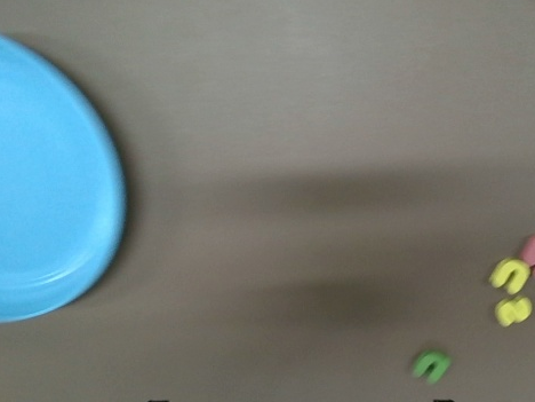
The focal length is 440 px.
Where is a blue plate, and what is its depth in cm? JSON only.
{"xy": [44, 202], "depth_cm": 31.5}
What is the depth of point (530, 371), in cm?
38.2
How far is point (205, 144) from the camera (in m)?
0.32
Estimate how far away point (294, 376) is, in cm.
37.3
